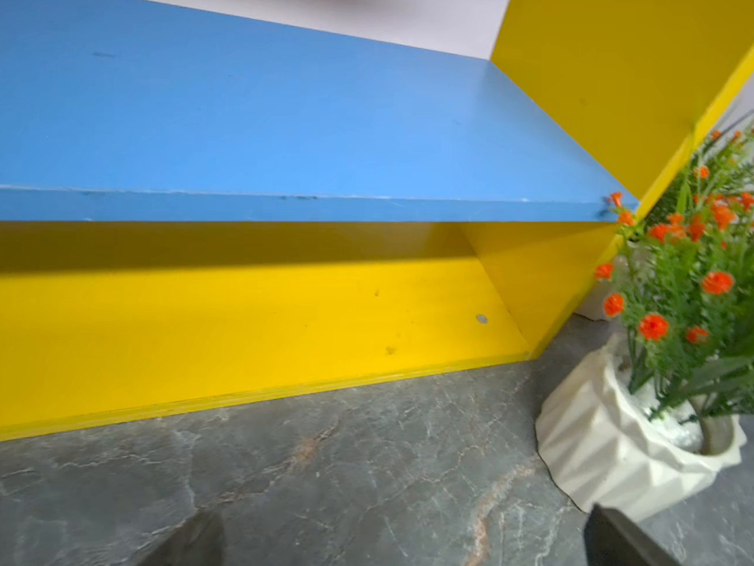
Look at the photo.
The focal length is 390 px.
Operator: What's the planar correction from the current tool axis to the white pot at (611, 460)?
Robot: 0.119 m right, 0.078 m down
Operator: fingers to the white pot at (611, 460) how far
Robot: roughly 0.171 m
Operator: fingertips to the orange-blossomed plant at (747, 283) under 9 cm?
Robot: no
